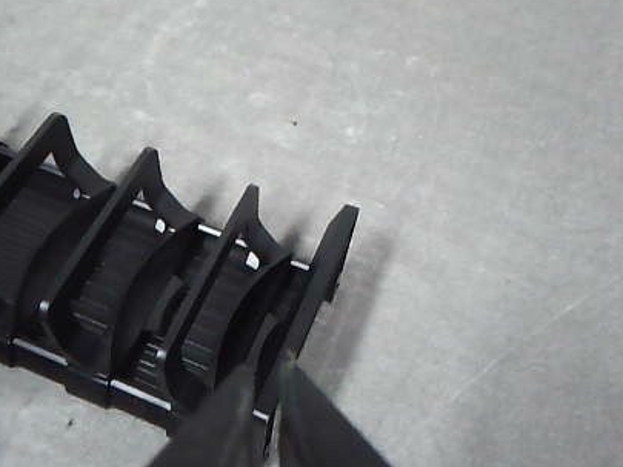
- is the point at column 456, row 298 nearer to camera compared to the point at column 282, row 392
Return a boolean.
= false
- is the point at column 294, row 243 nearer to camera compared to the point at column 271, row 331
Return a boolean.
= false
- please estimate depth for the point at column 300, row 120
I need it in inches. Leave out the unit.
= 18.6
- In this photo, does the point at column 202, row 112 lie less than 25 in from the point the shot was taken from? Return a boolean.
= true
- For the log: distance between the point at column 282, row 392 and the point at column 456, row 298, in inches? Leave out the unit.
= 12.2
